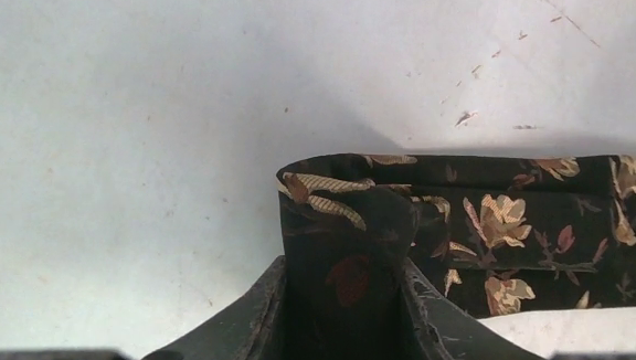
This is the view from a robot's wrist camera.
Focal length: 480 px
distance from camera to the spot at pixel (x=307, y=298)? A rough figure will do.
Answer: 11 centimetres.
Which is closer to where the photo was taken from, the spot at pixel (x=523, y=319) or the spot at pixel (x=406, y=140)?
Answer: The spot at pixel (x=406, y=140).
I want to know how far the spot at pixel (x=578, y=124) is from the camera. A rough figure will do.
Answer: 21 centimetres.
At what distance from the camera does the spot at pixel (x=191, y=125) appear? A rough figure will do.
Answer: 16 centimetres.
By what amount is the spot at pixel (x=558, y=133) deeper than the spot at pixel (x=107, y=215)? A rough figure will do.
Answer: 5 centimetres.
